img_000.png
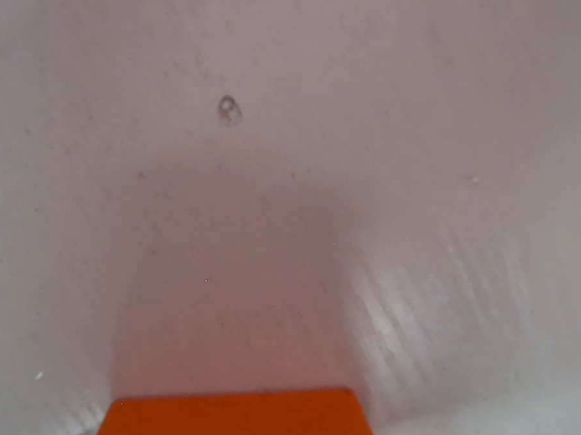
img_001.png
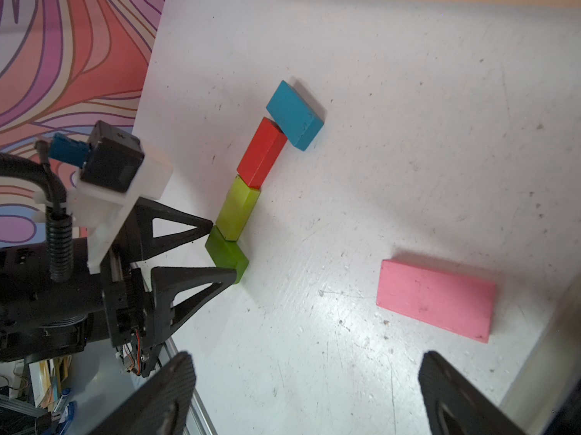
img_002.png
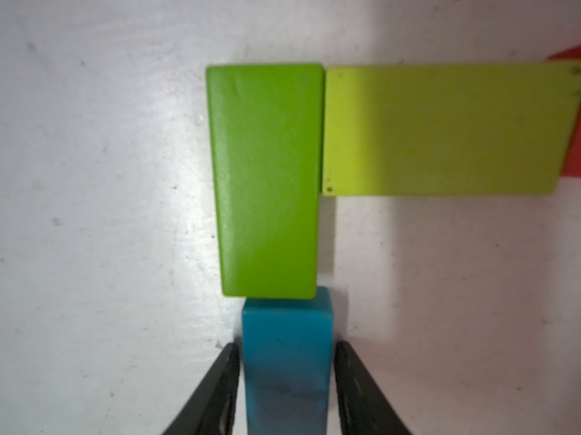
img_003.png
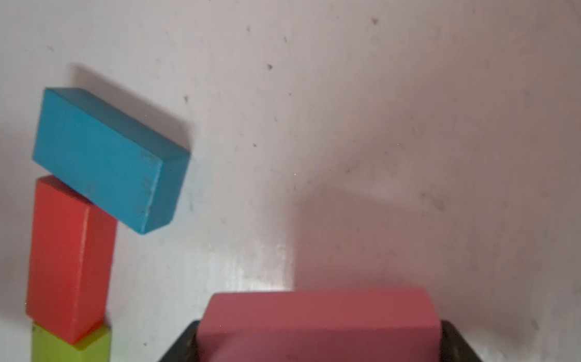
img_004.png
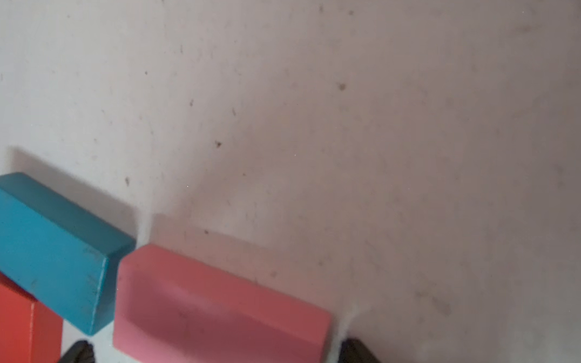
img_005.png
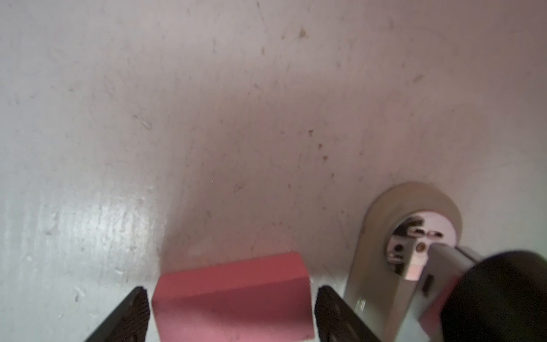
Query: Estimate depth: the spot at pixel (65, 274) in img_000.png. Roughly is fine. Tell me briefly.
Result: 10 cm from the camera.
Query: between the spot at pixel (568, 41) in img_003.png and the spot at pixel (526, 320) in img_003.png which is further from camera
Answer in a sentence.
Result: The spot at pixel (526, 320) in img_003.png is deeper.
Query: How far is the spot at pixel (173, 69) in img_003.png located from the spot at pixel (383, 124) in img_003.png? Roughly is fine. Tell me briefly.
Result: approx 8 cm
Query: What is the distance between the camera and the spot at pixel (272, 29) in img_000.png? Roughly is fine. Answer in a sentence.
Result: It's roughly 9 cm from the lens.
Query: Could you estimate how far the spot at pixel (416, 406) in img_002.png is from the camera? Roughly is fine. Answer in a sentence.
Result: That's 10 cm.
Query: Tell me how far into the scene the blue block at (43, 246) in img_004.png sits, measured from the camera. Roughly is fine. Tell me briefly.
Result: About 11 cm from the camera.
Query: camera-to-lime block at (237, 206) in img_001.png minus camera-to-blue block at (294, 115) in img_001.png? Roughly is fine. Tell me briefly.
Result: 5 cm more distance.
